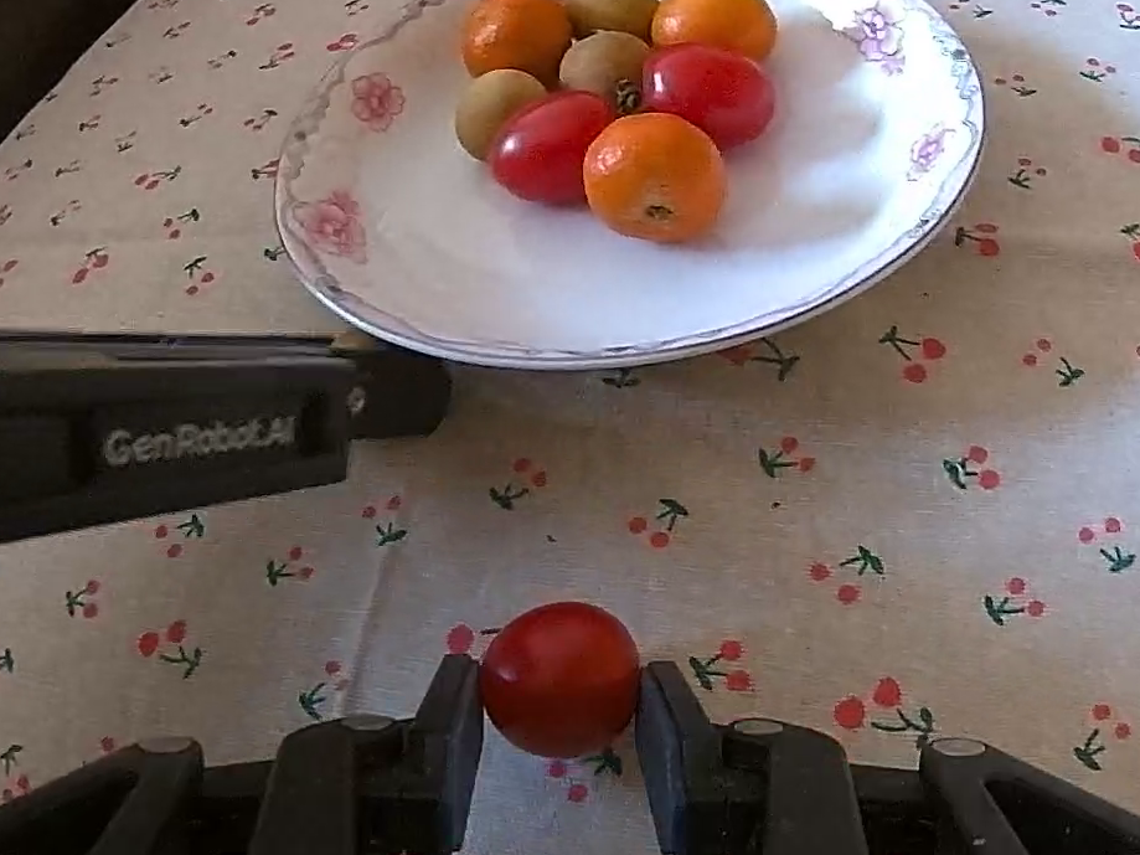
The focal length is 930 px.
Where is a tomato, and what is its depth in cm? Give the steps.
Pixel: (561, 679)
Endpoints: (561, 602), (561, 758)
Apparent span = 758 - 602 = 156 px
Physical span ≈ 2.4 cm
Depth = focal length · physical span / apparent span = 930 · 2.4 / 156 = 14.3 cm
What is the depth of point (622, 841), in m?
0.163
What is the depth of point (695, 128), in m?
0.205
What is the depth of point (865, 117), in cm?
23.0
